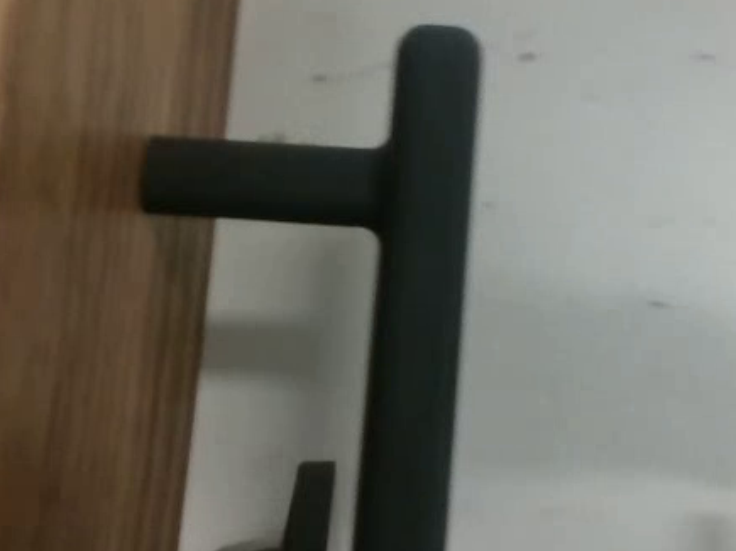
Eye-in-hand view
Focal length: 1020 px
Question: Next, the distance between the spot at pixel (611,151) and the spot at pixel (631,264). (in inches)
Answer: The straight-line distance between the spot at pixel (611,151) and the spot at pixel (631,264) is 1.1 in.

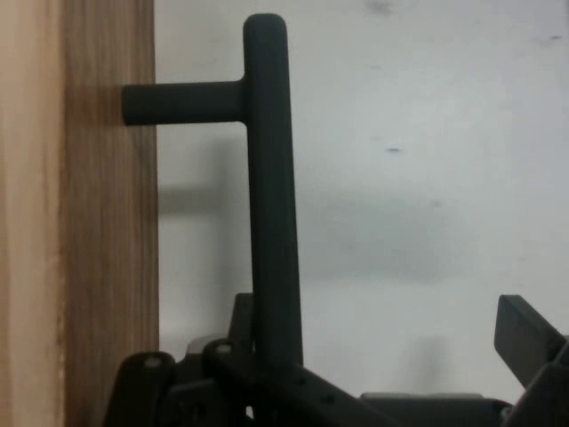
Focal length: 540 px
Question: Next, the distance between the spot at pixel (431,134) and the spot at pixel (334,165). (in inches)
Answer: The straight-line distance between the spot at pixel (431,134) and the spot at pixel (334,165) is 1.9 in.

